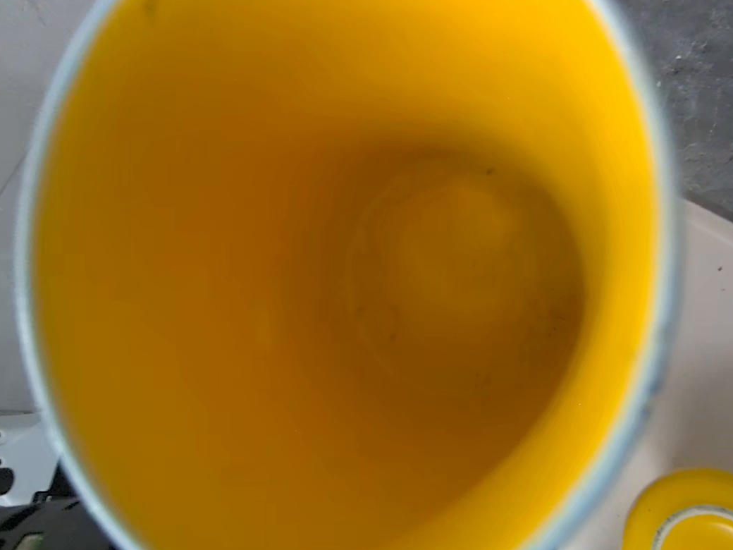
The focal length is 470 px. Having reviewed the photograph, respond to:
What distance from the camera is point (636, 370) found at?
44 mm

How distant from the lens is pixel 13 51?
0.530 metres

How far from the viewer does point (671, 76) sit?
351mm

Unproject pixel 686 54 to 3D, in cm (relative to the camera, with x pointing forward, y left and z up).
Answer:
(34.8, -25.4, 16.3)

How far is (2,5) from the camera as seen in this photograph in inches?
19.98

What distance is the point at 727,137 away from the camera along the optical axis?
315 mm

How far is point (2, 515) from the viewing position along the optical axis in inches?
5.85

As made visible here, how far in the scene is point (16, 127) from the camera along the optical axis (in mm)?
568

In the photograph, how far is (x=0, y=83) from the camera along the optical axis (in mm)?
540

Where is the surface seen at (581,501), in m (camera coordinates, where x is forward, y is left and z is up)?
(0.046, -0.022, -0.021)

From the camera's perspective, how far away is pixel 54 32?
1.773 ft

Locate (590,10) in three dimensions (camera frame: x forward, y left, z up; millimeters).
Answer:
(47, -23, 26)
